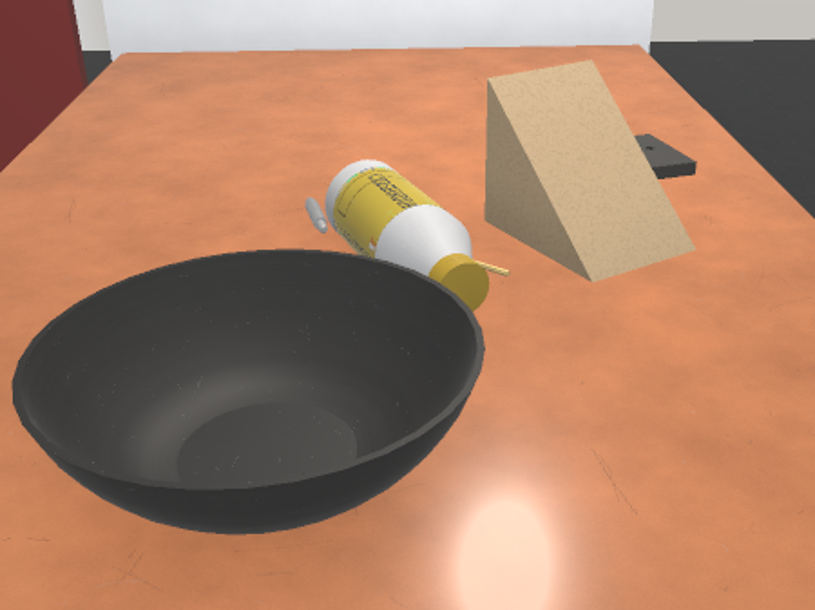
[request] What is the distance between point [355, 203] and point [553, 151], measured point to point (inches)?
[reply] Approximately 5.0 inches
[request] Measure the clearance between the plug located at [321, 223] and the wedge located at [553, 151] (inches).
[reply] Approximately 4.1 inches
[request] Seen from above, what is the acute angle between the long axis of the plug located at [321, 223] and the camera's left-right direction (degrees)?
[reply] Approximately 75 deg
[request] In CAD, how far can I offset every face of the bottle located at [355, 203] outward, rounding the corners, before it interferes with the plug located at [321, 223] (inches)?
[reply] Approximately 0.6 inches
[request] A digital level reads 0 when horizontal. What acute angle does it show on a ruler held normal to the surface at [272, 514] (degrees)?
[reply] Approximately 30 deg
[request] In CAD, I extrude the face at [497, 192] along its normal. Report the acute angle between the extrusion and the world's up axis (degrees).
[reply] Approximately 90 deg
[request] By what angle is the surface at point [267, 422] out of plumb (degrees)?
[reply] Approximately 90 deg
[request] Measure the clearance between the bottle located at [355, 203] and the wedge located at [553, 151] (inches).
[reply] Approximately 2.2 inches
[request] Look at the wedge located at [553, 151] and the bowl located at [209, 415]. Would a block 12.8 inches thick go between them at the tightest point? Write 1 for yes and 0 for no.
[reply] 0
